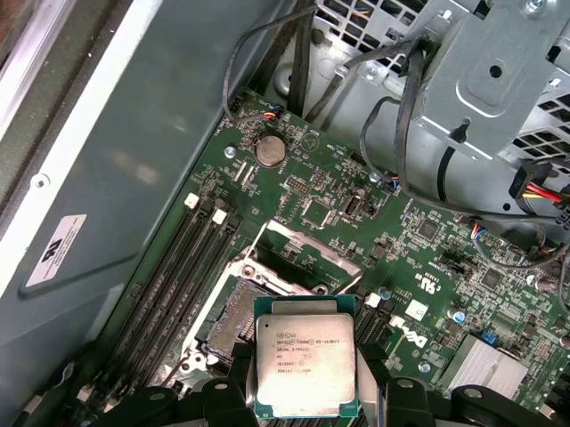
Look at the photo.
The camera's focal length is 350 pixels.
Question: What's the depth of point column 333, row 245 in this frame?
Answer: 24.5 cm

Question: Estimate how far from the lens point column 169, row 352 is.
Answer: 24.6 cm

Question: Estimate how far from the lens point column 509, row 345 is.
Answer: 25.1 cm

Question: How far away does point column 538, row 130 sit from the point where this was shot?
Answer: 21.8 cm

Question: Distance between point column 509, row 345 and point column 169, row 352 please
Answer: 24.3 cm

